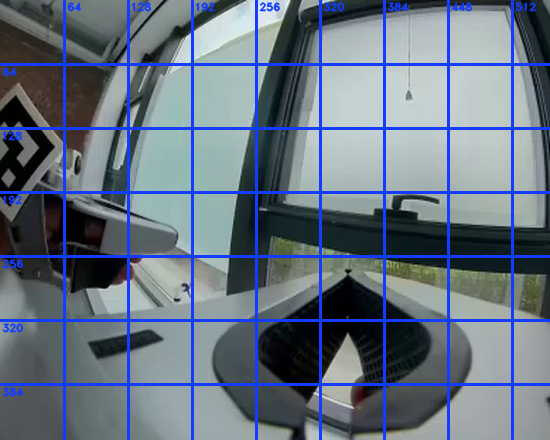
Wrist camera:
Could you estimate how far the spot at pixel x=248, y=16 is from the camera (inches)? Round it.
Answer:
40
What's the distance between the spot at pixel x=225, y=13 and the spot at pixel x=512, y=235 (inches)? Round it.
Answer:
81
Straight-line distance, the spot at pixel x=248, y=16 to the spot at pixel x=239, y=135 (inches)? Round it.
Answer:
35
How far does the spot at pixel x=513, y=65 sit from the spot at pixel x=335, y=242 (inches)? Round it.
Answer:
31
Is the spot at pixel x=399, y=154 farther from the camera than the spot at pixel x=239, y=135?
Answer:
no
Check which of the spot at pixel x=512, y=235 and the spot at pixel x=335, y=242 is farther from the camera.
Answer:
spot at pixel x=335, y=242
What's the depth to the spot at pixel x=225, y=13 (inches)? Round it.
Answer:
47
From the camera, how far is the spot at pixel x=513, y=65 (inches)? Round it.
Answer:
10
